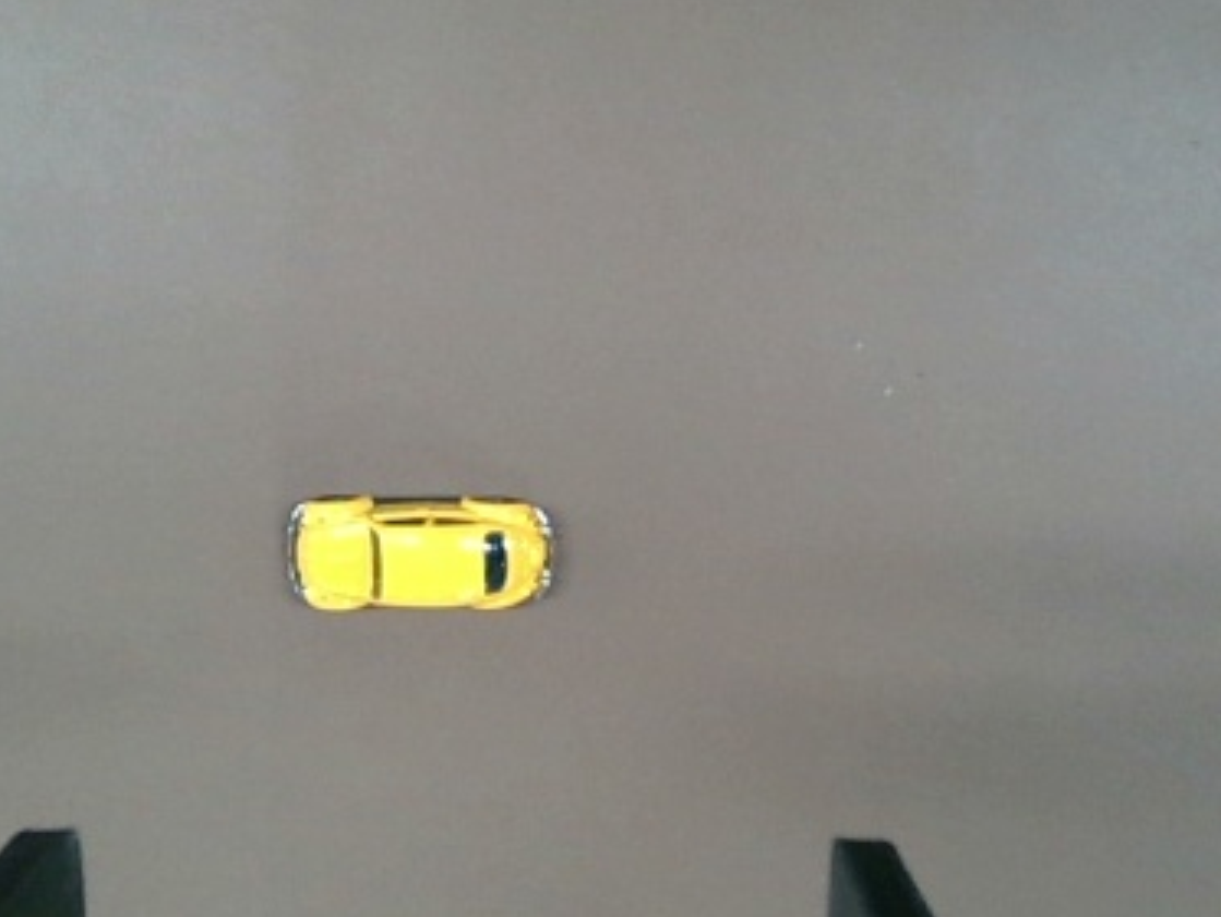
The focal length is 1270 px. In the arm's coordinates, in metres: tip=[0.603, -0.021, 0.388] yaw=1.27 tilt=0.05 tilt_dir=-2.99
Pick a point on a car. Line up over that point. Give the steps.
Car: at (423, 558)
Going straight down, the gripper lands at: (536, 477)
Error right in the image ~ -0.045 m
Error up in the image ~ -0.030 m
Image right, in the arm's axes = (cos(yaw), sin(yaw)) = (cos(1.27), sin(1.27)) = (0.296, 0.955)
Image up, in the arm's axes = (-sin(yaw), cos(yaw)) = (-0.955, 0.296)
Move = error right * image right + error up * image up = -0.045 * (0.296, 0.955) + (-0.030) * (-0.955, 0.296) = (0.015, -0.052) m
Target = tip + move = (0.603, -0.021) + (0.015, -0.052) = (0.618, -0.073) m
Length of the move = sqrt(0.015**2 + (-0.052)**2) = 0.054 m
Lined up to begin with (within 0.02 m)? 0.054 >= 0.02, so no
